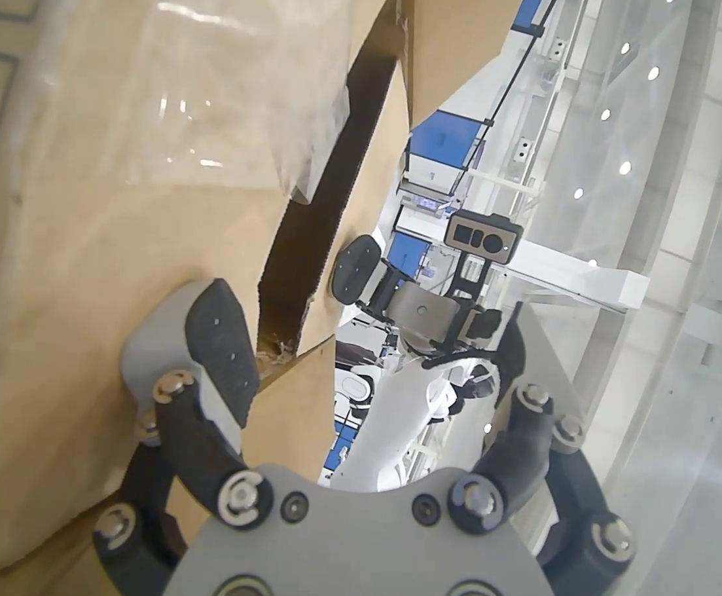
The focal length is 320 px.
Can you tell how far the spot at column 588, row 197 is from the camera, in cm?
473.8 cm

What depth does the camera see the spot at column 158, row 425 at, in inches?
2.7 in

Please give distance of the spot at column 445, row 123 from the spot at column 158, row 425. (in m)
4.309 m

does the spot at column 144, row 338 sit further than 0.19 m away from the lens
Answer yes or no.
no

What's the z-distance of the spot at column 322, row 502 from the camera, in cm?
5.9 cm

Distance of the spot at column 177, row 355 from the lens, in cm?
8.0 cm

